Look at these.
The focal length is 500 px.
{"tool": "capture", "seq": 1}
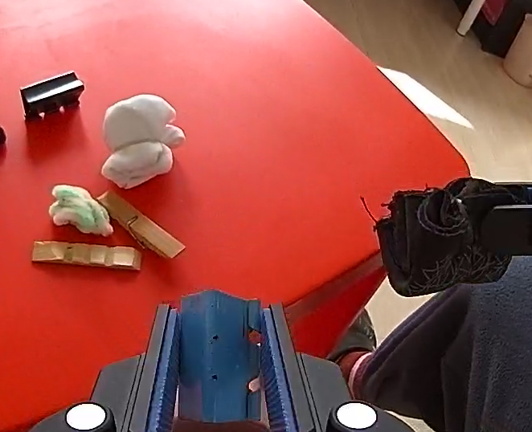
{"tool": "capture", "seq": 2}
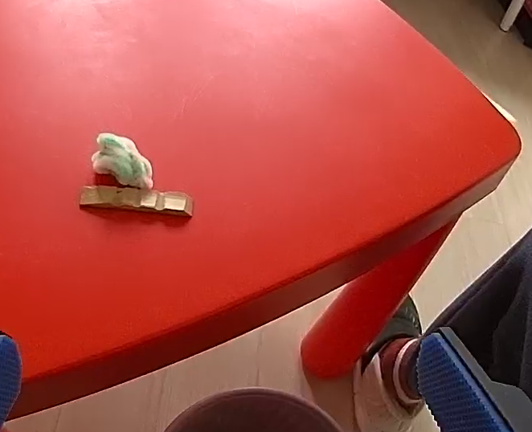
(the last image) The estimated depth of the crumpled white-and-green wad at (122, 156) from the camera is 25.0 cm.
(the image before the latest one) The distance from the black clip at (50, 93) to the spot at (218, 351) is 24.7 cm.
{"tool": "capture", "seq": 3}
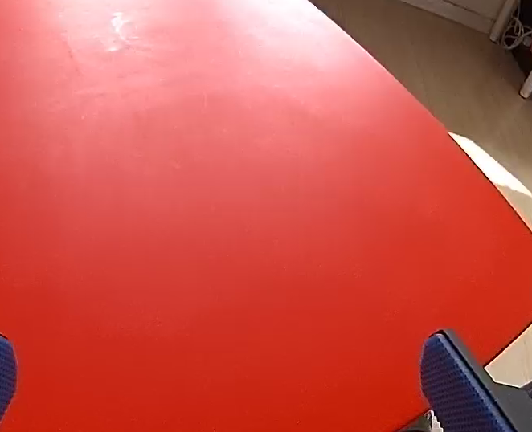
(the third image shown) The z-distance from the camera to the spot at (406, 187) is 37.8 cm.
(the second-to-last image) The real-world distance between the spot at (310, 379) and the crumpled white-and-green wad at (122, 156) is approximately 55.8 cm.
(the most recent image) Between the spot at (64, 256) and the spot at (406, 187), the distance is 25.6 cm.
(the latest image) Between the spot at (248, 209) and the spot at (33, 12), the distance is 31.6 cm.
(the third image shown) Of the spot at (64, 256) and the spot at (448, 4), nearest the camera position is the spot at (64, 256).
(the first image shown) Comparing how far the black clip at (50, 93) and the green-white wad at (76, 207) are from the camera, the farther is the black clip.
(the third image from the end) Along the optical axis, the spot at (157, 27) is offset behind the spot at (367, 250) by 9.0 cm.
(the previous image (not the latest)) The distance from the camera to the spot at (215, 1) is 39.7 cm.
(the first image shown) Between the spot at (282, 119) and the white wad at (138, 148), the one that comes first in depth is the white wad at (138, 148).
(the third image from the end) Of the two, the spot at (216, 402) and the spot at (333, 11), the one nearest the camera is the spot at (216, 402).
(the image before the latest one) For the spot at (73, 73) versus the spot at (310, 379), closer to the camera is the spot at (73, 73).
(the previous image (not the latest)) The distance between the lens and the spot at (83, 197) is 24.7 cm.
